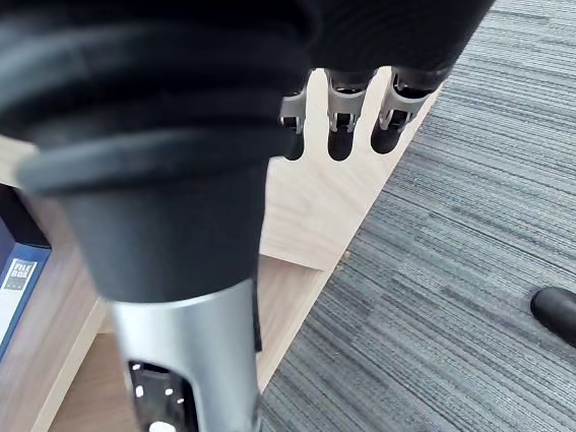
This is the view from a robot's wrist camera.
Input: Hey, which is nearer the camera, the point at (405, 53) or the point at (395, 351)?
Output: The point at (405, 53)
Input: The point at (395, 36) closer than the point at (480, 221)? (yes/no)
Output: Yes
Input: How far away from the viewer does the point at (93, 271) sit in millimeters?
Output: 53 mm
Input: What's the straight distance from the point at (405, 53) over to the point at (446, 288) in millimeters?
Output: 561 mm
Input: Length of the straight line joining the point at (93, 271) and the point at (395, 351) in millimeters?
Output: 612 mm
